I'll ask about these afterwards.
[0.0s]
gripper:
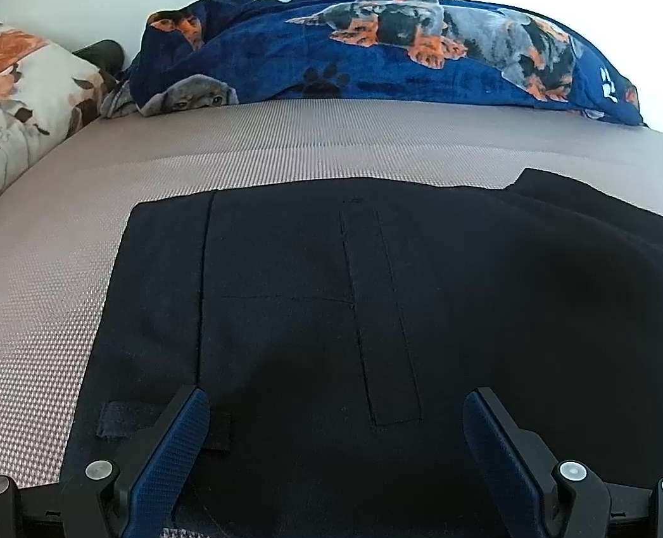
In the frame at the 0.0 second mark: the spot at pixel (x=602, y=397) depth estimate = 5.1 inches
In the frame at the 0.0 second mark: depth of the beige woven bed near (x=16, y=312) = 7.4 inches
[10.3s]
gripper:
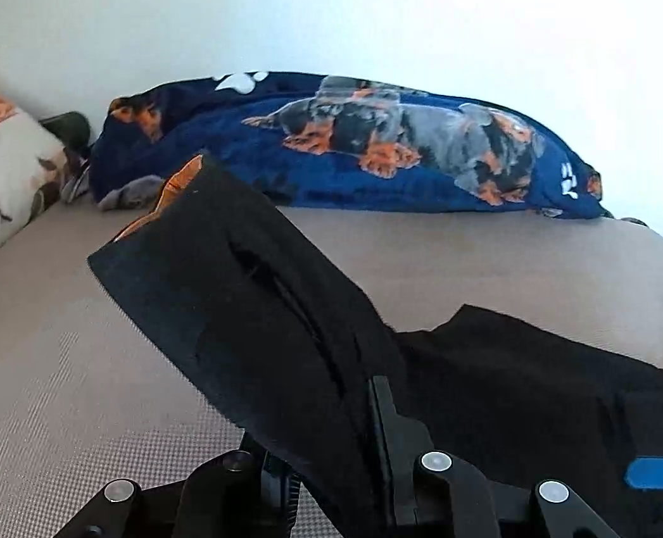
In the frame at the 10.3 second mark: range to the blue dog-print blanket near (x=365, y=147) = 19.6 inches
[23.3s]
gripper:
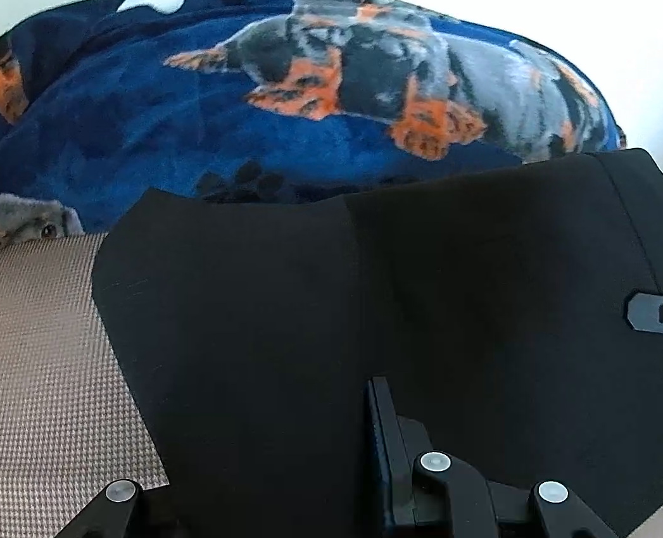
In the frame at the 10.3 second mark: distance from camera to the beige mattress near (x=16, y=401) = 8.3 inches
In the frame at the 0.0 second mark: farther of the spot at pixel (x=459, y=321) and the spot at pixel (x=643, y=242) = the spot at pixel (x=643, y=242)
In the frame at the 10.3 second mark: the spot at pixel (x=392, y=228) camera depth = 19.2 inches
